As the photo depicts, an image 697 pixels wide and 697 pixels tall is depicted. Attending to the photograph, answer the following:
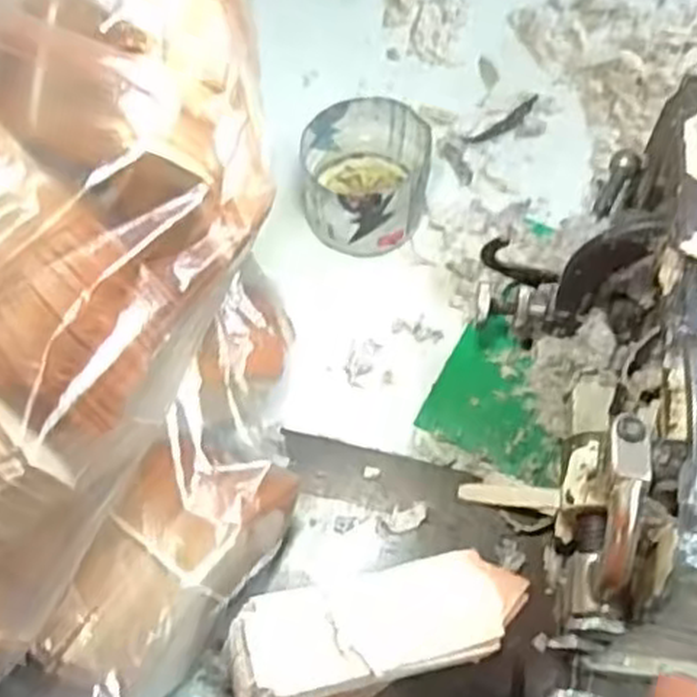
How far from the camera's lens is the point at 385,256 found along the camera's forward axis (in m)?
0.48

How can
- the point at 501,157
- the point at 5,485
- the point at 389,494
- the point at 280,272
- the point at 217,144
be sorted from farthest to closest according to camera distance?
the point at 501,157 > the point at 280,272 > the point at 389,494 > the point at 217,144 > the point at 5,485

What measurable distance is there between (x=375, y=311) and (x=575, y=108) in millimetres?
194

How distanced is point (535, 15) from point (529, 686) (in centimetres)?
41.5

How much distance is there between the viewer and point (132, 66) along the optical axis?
29.3 cm

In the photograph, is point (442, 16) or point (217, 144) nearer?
point (217, 144)

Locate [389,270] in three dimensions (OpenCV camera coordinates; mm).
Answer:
(23, -42, 475)

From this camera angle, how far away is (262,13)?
573 mm

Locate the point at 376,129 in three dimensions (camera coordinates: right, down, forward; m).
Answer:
(0.016, -0.121, 0.486)

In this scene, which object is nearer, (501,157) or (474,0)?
(501,157)

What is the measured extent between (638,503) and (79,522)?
200mm

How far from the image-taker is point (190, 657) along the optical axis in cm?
36.5

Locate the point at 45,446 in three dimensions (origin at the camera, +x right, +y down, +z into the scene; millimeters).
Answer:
(-96, 32, 272)

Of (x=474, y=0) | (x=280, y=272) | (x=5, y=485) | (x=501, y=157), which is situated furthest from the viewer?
(x=474, y=0)

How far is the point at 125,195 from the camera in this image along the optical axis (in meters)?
0.29

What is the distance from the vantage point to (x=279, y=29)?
22.18 inches

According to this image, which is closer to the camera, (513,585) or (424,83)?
(513,585)

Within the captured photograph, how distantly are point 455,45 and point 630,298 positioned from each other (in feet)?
0.78

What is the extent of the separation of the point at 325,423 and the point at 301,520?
5.4 centimetres

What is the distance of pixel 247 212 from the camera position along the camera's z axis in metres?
0.33

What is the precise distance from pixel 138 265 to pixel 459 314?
215 mm

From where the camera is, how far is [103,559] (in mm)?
349

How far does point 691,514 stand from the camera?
0.905 feet
